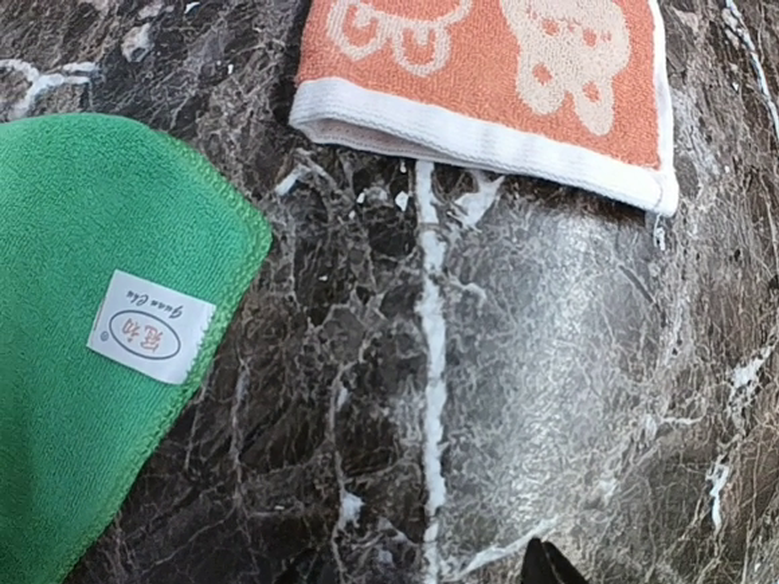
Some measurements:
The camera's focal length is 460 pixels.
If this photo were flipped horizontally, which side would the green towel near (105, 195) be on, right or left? right
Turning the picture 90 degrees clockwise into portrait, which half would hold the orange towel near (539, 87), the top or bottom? bottom
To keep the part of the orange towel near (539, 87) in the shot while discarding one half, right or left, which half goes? left
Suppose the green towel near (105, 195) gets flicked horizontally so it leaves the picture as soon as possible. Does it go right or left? left
